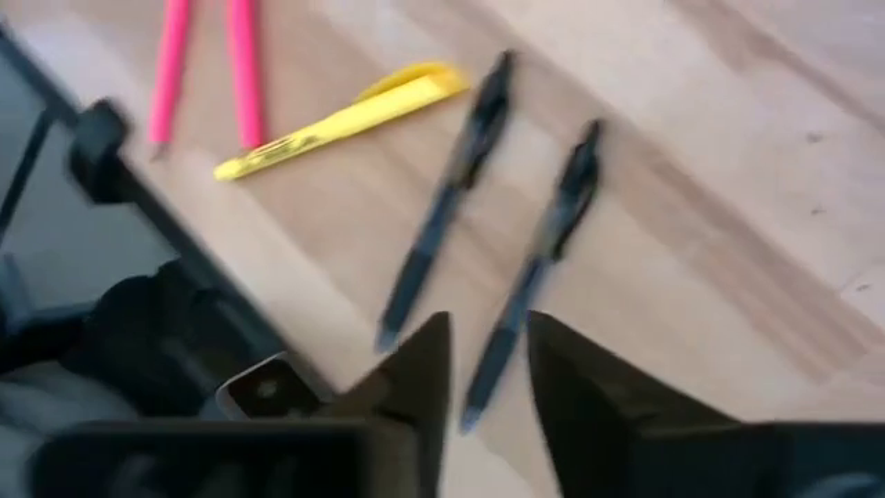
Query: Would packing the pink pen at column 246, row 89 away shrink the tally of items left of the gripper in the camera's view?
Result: yes
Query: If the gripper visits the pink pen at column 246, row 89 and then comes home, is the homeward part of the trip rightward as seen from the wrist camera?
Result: yes
